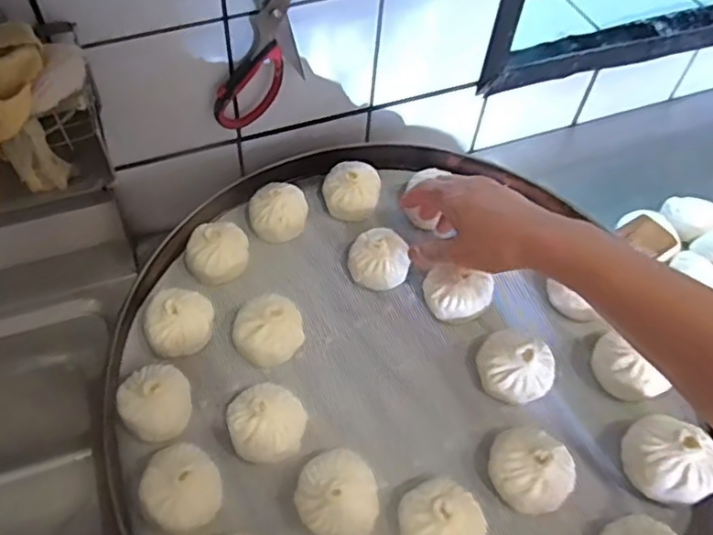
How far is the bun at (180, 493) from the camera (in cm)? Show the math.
Endpoints: (180, 442), (180, 533)
Actual size ≈ 6.9 cm
Apparent size = 533 - 442 = 91 px
Focal length ≈ 620 px
Distance = focal length · actual size / apparent size = 620 · 6.9 / 91 = 47.0 cm
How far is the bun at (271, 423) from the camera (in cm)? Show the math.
Endpoints: (225, 418), (308, 418)
Actual size ≈ 6.7 cm
Apparent size = 308 - 225 = 83 px
Distance = focal length · actual size / apparent size = 620 · 6.7 / 83 = 50.0 cm
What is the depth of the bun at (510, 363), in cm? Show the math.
Endpoints: (475, 367), (556, 367)
Actual size ≈ 6.7 cm
Apparent size = 556 - 475 = 81 px
Distance = focal length · actual size / apparent size = 620 · 6.7 / 81 = 51.3 cm
